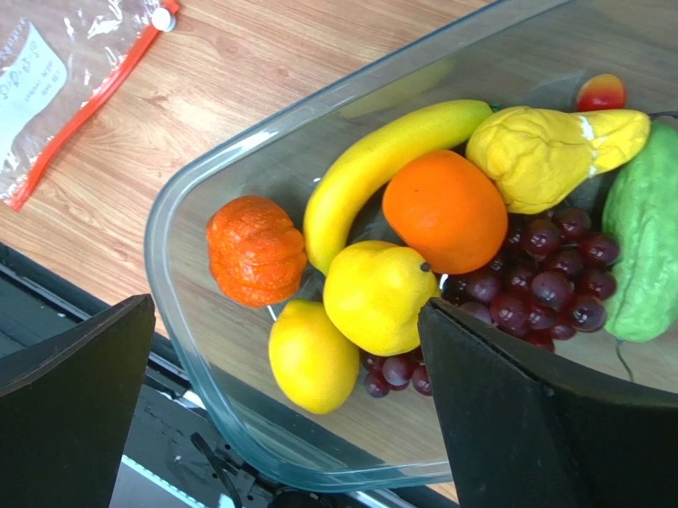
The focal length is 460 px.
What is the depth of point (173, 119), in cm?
37.5
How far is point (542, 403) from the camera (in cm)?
7.6
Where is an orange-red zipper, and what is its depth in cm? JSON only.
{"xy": [119, 75], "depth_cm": 38.0}
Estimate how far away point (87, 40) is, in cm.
38.3
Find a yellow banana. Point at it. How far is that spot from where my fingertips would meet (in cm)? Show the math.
Where the fingertips would meet: pixel (283, 305), depth ≈ 14.9 cm
Yellow banana: pixel (436, 128), depth ≈ 27.9 cm
Forward = object depth − fingertip depth = 27.9 − 14.9 = 13.0 cm
Right of the fingertips ≈ 9.4 cm
Down from the fingertips ≈ -9.4 cm
Straight-line distance = √(forward² + right² + down²) = √(13.0² + 9.4² + (-9.4)²) = 18.6 cm
